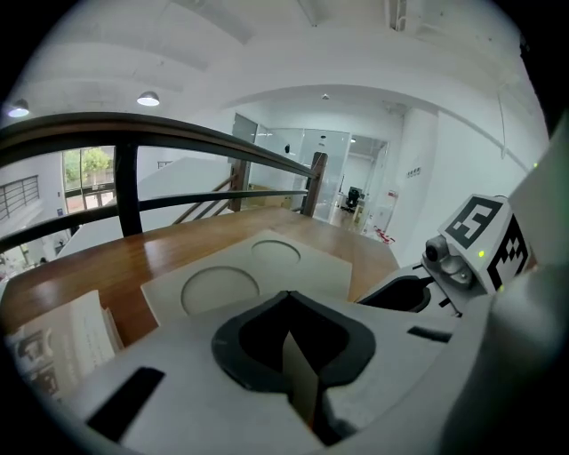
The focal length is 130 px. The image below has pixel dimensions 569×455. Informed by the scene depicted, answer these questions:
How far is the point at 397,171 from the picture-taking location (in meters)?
2.246

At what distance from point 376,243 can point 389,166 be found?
3.061m

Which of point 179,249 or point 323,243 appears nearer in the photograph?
point 179,249

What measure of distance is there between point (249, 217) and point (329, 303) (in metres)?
0.453

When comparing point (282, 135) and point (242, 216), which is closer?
point (242, 216)

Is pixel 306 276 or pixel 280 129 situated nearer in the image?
pixel 306 276

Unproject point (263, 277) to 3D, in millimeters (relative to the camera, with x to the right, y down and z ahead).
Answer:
(-29, 65, 160)

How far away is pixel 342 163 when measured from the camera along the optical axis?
10.349 ft

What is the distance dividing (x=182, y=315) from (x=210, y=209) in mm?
2271

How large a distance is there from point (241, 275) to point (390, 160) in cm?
361.4

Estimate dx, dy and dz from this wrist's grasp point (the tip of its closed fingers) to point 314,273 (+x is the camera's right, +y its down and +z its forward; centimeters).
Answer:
(3.2, 1.6, 7.9)

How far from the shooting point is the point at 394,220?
6.355 ft

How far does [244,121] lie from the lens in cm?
306.7

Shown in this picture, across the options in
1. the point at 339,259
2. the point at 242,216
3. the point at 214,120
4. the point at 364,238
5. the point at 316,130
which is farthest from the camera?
the point at 316,130

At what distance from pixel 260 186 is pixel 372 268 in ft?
13.491

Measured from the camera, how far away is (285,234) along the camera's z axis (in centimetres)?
42.3

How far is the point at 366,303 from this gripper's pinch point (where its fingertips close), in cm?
11.6

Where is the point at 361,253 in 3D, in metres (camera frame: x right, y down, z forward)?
(0.240, 0.089, 0.394)

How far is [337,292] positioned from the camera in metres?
0.158

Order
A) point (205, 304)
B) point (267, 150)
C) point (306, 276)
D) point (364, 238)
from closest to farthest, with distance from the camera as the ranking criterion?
1. point (205, 304)
2. point (306, 276)
3. point (364, 238)
4. point (267, 150)

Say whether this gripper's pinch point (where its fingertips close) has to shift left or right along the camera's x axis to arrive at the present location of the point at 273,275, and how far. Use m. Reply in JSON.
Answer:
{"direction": "left", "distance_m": 0.025}

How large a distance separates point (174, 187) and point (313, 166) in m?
1.891

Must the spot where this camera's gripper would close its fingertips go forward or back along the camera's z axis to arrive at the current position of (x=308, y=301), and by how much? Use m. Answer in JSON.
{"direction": "back", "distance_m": 0.022}

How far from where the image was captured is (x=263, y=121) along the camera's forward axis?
11.469 feet

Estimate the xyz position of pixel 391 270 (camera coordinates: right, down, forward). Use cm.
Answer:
(30.5, 13.0, 32.1)

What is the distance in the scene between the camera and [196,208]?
178.4 cm

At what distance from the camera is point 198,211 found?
1841 mm
